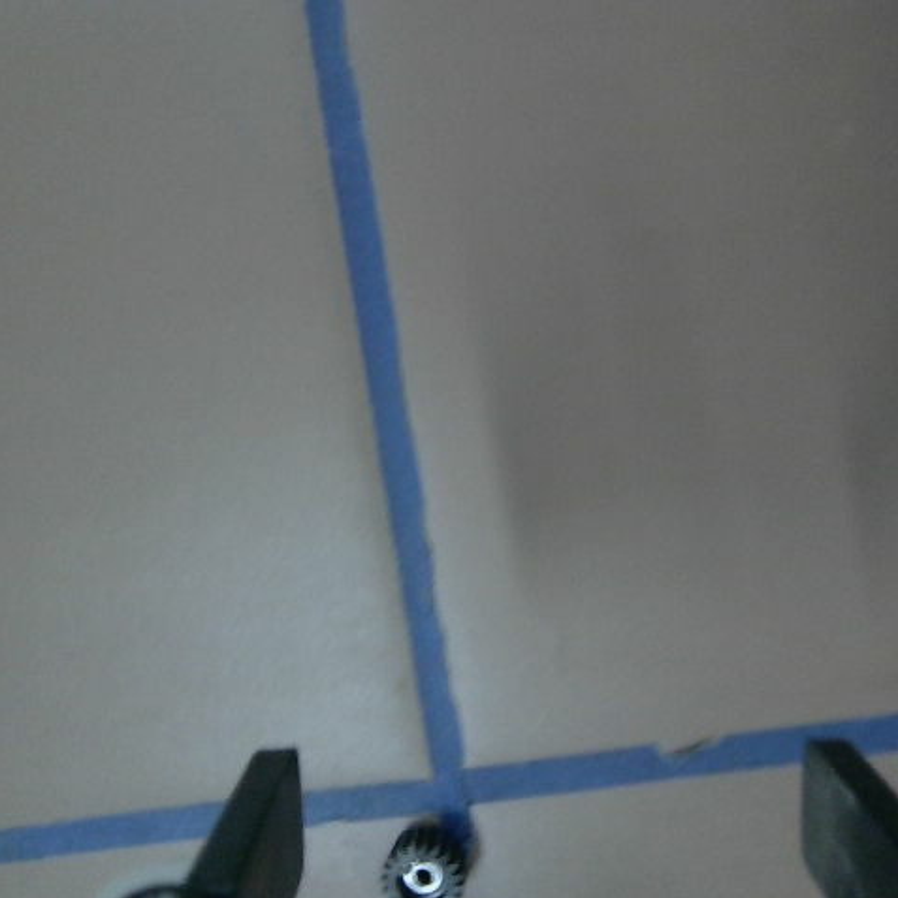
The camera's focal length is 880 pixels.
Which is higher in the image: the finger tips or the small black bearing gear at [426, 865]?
The finger tips.

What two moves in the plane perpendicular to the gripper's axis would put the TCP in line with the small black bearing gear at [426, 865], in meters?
0.027 m left; 0.059 m down.

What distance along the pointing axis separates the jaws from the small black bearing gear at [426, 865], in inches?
2.6 in.

